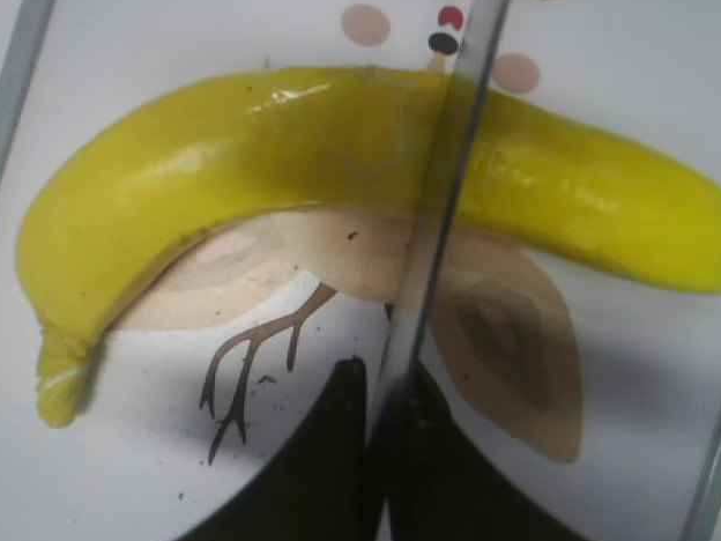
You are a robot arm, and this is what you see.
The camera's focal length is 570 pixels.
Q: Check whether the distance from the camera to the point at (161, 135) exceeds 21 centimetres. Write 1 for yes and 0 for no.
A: 0
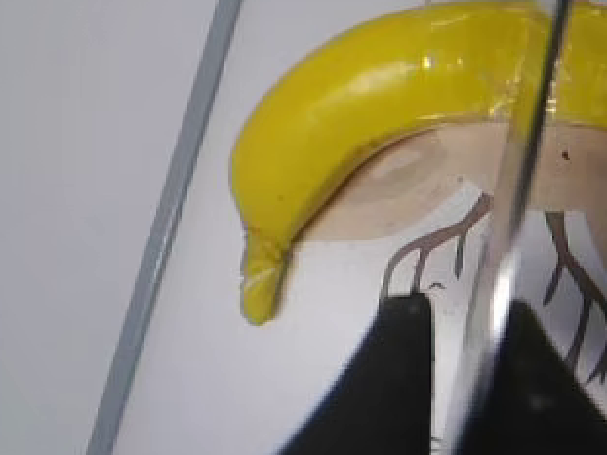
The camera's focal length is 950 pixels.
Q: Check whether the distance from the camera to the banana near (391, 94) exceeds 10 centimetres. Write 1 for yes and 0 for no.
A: 1
